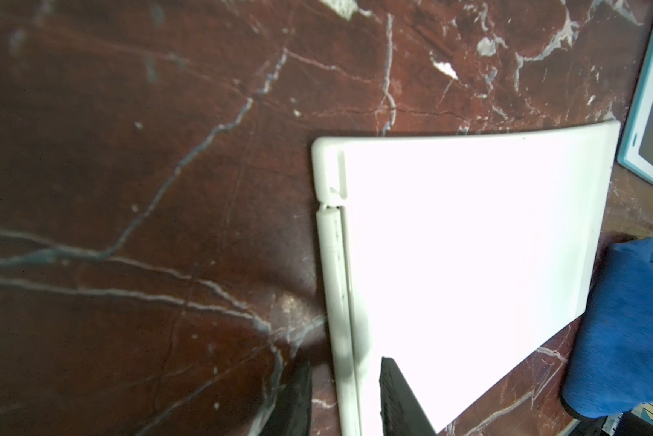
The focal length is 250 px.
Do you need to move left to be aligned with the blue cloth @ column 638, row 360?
no
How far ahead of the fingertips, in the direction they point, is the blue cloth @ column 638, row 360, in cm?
Around 8.7cm forward.
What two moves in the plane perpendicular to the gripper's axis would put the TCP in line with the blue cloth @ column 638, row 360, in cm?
Move the gripper 25.9cm right and 11.3cm down.
